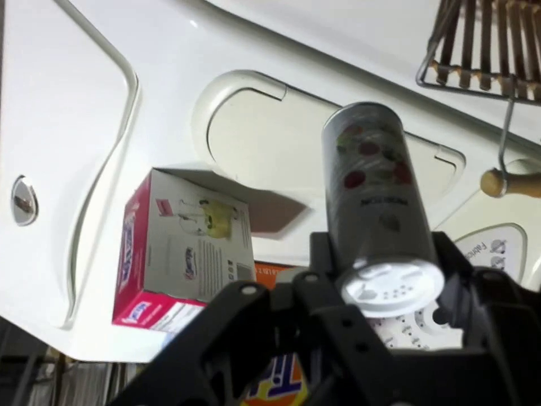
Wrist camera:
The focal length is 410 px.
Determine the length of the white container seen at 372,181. 9.7 centimeters
